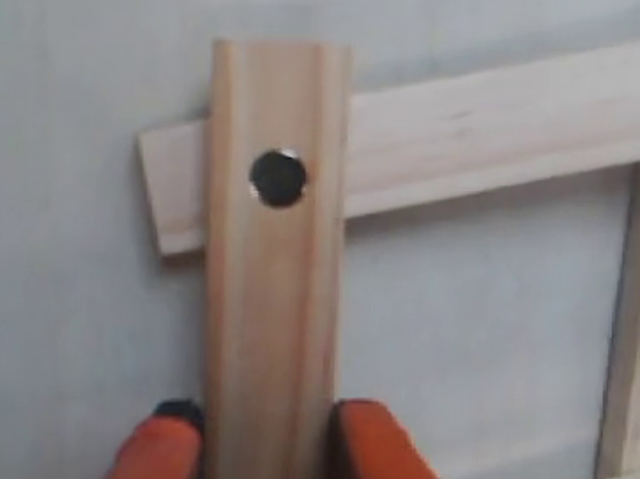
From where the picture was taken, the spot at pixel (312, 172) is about 0.111 meters away.
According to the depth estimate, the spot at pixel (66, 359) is 0.128 meters from the camera.
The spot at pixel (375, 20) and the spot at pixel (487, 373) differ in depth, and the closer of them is the spot at pixel (375, 20).
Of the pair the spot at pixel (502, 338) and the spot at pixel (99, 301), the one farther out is the spot at pixel (502, 338).
